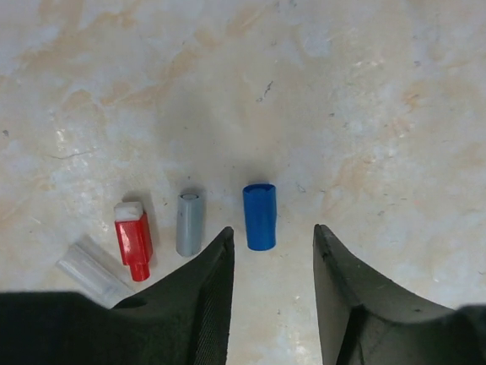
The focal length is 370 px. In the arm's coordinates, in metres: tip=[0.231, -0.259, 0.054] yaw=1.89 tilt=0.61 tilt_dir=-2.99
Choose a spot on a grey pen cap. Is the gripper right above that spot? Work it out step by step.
Grey pen cap: pixel (190, 203)
Spot straight below the gripper: (269, 210)
Gap right in the image ≈ -0.038 m
Gap up in the image ≈ 0.004 m
Image right, in the arm's axes = (cos(yaw), sin(yaw)) = (cos(1.89), sin(1.89)) = (-0.314, 0.949)
Image up, in the arm's axes = (-sin(yaw), cos(yaw)) = (-0.949, -0.314)
Move = gap right × image right + gap up × image up = -0.038 × (-0.314, 0.949) + 0.004 × (-0.949, -0.314) = (0.008, -0.037) m
Goal = tip + move = (0.231, -0.259) + (0.008, -0.037) = (0.239, -0.296) m
Length of the move = √(0.008² + (-0.037)²) = 0.038 m
Lined up (within 0.02 m)? 0.038 ≥ 0.02, so no
